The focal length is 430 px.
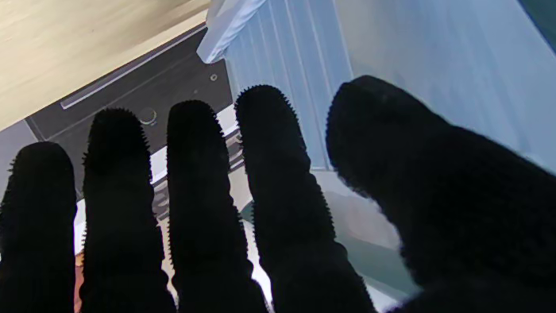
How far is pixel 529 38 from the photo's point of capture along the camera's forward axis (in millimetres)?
141

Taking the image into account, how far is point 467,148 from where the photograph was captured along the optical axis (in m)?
0.077

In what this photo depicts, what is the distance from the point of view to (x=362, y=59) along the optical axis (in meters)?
0.170

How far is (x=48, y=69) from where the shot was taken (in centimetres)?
32.9

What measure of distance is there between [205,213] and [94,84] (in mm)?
419

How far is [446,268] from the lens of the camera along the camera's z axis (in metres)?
0.069

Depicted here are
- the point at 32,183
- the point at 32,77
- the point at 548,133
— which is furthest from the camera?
the point at 32,77

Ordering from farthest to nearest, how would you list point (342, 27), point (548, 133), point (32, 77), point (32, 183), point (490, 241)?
1. point (32, 77)
2. point (342, 27)
3. point (548, 133)
4. point (32, 183)
5. point (490, 241)

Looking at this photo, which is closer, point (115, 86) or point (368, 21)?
point (368, 21)

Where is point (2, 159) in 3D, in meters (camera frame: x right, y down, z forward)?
(-0.322, 0.004, 0.463)

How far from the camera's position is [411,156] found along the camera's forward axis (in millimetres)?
80

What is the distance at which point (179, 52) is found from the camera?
0.549 m

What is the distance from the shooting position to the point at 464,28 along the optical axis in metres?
0.143

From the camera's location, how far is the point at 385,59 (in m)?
0.161

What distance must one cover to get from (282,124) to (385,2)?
0.068 metres

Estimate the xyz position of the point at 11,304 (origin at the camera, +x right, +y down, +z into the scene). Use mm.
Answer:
(-55, 31, 84)

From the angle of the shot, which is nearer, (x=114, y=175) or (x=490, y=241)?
(x=490, y=241)

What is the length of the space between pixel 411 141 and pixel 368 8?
0.304 feet

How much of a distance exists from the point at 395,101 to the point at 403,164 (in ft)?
0.056

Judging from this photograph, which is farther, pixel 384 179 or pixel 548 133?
pixel 548 133

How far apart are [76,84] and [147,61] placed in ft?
0.368

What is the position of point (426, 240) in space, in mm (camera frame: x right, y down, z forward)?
(22, 13, 73)

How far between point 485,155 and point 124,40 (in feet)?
1.212
